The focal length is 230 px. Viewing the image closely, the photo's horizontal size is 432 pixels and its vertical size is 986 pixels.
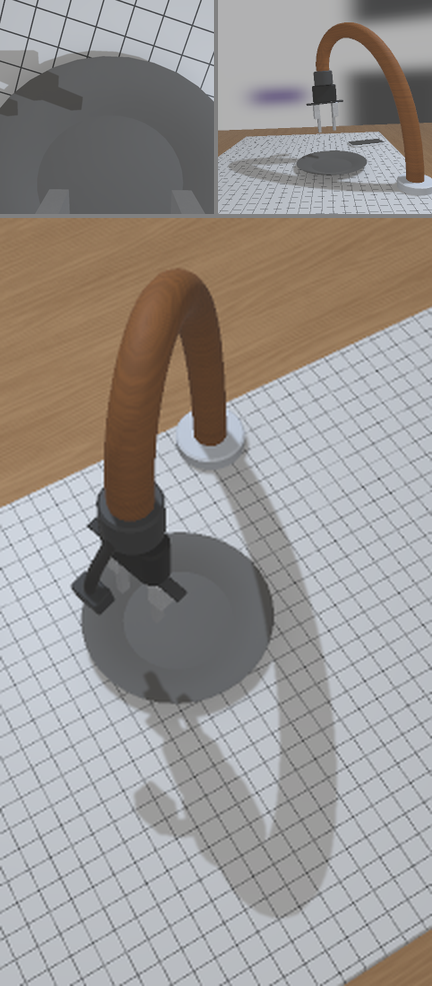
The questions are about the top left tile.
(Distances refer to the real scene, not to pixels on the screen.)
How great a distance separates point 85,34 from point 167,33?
6.7cm

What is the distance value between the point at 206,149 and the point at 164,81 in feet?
0.22

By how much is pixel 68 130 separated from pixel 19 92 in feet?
0.16

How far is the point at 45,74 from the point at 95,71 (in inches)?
1.47

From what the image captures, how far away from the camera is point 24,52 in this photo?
0.635 ft

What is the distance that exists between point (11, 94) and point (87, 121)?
6.8 cm

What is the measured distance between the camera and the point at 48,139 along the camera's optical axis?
19.9cm

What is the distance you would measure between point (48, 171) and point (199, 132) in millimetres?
133

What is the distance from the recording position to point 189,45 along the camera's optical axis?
0.19 metres

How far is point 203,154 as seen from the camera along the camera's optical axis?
19.4cm

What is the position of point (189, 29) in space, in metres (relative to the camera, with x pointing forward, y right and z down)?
(0.189, 0.068, -0.063)

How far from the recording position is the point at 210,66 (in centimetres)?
19.3

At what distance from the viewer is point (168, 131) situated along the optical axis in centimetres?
19.6

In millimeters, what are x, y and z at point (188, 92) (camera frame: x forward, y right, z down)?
(181, 64, -11)

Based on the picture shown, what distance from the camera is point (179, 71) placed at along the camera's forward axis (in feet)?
0.64

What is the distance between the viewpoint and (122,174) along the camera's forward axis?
0.20m

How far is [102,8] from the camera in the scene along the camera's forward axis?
18.7 cm

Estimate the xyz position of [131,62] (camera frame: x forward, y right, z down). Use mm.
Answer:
(177, 19, -34)
